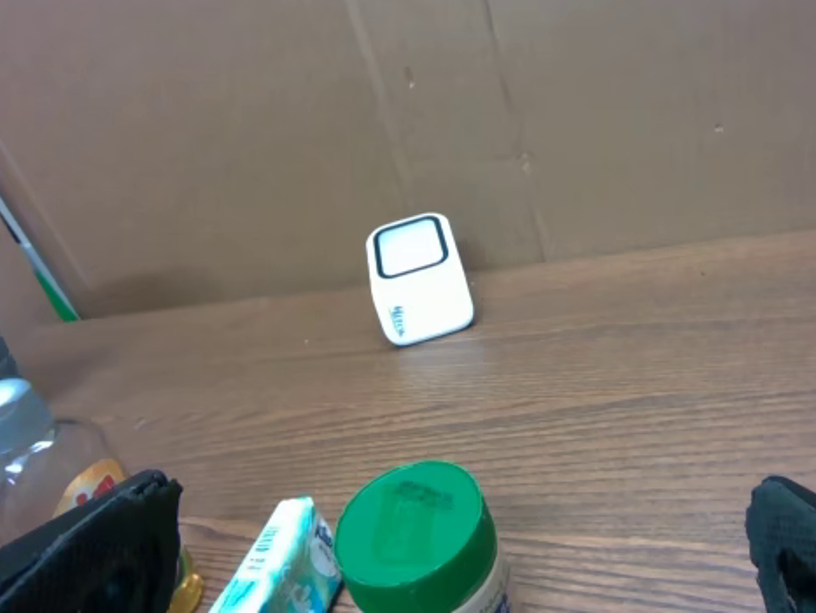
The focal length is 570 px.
Q: Across and up/down, how far is the pale green packet from where the TCP is pointing?
[a] 9.4 cm left and 16.8 cm down
[b] 9.4 cm left and 16.8 cm up
[c] 9.4 cm right and 16.8 cm up
[d] 9.4 cm right and 16.8 cm down
A: a
Q: Tell me the along-axis distance from the gripper's tips to the pale green packet.
[a] 12.1 cm
[b] 7.1 cm
A: a
